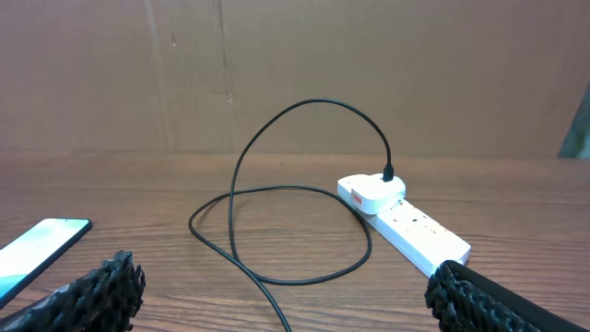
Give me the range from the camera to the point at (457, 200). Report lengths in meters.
0.461 meters

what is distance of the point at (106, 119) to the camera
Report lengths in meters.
0.648 meters

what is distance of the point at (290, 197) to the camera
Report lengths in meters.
0.479 meters

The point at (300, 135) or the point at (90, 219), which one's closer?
The point at (90, 219)

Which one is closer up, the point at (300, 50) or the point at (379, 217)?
The point at (379, 217)

